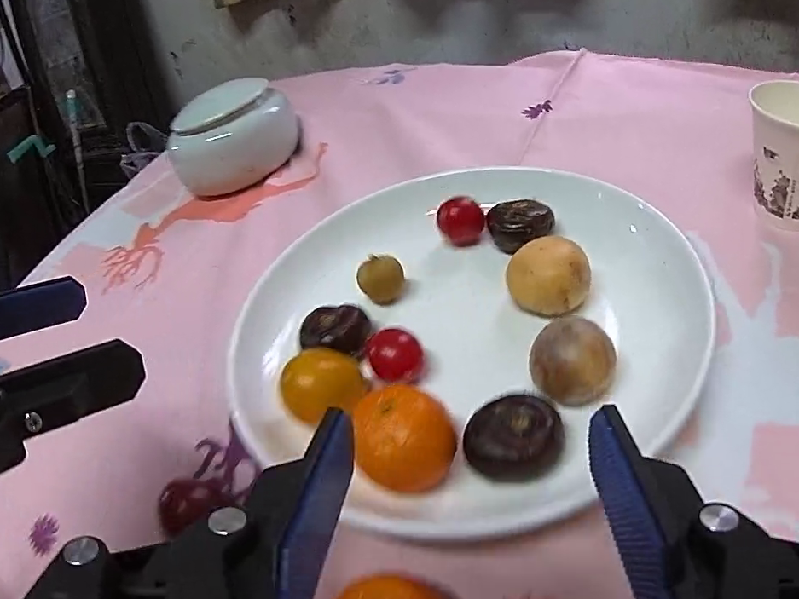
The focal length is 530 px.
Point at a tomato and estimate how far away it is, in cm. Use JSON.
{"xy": [393, 349], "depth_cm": 25.0}
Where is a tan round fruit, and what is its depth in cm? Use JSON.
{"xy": [549, 273], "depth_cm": 26.8}
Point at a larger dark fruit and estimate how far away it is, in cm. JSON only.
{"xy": [516, 434], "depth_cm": 20.6}
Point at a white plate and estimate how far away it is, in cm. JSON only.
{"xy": [653, 300], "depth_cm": 27.0}
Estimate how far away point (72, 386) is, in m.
0.10
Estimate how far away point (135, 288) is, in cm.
37.2
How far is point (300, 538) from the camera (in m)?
0.08
